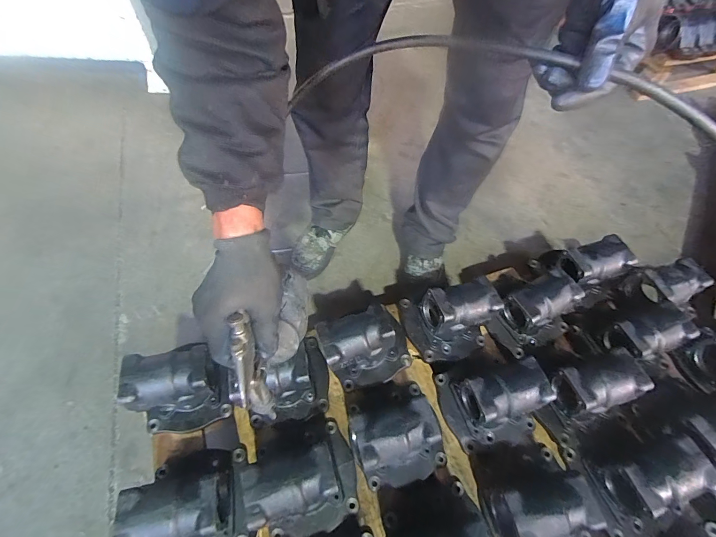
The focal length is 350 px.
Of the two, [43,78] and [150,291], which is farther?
[43,78]

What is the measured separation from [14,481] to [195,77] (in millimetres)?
811

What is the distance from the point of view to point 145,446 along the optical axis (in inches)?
26.37

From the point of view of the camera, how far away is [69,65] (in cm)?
125.8

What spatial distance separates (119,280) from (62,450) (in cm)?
37.4

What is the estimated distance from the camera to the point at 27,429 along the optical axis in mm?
677

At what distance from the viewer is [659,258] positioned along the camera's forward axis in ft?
3.167

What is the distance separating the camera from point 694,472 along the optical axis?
48.4cm

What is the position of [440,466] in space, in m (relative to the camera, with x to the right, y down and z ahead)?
(0.134, 0.324, 0.564)

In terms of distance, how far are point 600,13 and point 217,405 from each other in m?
0.710

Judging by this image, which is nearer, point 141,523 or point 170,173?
point 141,523

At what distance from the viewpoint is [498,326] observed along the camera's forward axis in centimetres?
69.0

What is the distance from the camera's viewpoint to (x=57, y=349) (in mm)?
769

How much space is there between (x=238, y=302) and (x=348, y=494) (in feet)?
1.281

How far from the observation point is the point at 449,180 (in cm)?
64.6

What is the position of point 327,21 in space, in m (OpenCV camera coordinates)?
(-0.041, -0.342, 0.477)

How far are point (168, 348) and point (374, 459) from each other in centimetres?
53.8

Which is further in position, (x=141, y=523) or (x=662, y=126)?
(x=662, y=126)

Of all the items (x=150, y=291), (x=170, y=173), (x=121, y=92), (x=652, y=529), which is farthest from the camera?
(x=121, y=92)

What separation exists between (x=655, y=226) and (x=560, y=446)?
81.7cm

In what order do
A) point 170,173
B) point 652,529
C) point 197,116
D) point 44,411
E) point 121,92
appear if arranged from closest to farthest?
point 197,116 → point 652,529 → point 44,411 → point 170,173 → point 121,92

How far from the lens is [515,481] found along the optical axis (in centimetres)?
55.0

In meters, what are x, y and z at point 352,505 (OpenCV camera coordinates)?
(-0.008, 0.364, 0.530)
